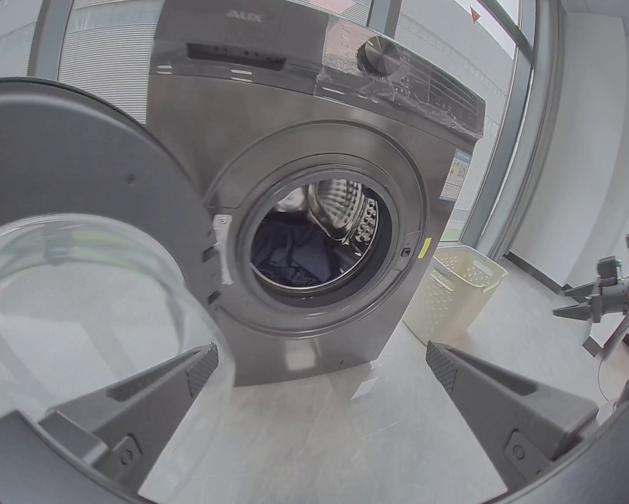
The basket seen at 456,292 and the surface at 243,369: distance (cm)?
The basket seen at 456,292 and the surface at 243,369 sit about 70.6 cm from each other.

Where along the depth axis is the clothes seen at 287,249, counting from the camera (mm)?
The distance between the lens and the clothes seen at 287,249 is 573 mm.

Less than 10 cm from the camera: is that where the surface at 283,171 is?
no

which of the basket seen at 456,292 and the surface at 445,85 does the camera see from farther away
Comparing how far the basket seen at 456,292 and the surface at 445,85 are from the camera, the farther is the basket seen at 456,292.

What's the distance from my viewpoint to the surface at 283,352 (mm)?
The surface at 283,352 has a depth from the camera of 529 mm.

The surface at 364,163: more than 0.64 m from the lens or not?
no

